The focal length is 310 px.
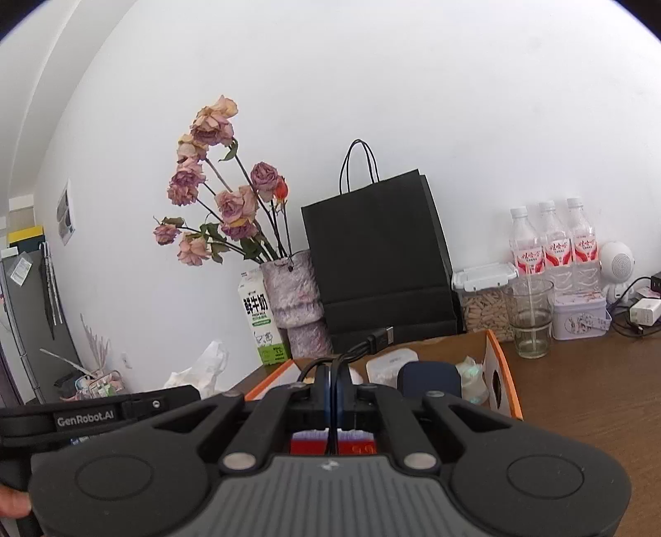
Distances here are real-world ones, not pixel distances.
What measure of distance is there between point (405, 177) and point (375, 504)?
1.655 feet

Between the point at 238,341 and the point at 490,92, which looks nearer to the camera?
the point at 490,92

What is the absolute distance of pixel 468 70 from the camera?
450 millimetres

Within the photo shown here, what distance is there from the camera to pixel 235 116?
2.329 feet

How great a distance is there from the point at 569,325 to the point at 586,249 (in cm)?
15.5

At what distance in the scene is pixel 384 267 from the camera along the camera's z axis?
21.35 inches

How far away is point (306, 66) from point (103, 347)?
6.192 ft

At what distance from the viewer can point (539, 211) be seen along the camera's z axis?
460mm

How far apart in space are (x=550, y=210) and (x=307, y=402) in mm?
575

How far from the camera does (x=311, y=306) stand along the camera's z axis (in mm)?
640

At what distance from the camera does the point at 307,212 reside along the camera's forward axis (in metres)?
0.590

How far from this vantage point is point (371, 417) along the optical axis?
0.089 meters

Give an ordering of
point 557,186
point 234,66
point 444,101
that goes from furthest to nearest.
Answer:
point 234,66 > point 444,101 > point 557,186

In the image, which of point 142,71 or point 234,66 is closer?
point 234,66

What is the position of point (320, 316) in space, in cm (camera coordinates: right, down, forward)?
(-2.1, 3.7, 64.7)

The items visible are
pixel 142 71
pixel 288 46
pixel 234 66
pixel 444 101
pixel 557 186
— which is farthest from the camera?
pixel 142 71

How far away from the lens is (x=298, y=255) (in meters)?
0.627

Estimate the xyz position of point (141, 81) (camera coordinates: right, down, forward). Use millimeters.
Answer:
(-781, -898, 843)

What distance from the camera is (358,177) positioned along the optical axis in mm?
622

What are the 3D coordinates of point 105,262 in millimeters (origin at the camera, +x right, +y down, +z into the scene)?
(-1139, -187, 1242)

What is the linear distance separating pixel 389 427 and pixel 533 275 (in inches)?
20.64

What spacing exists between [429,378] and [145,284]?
1181 mm
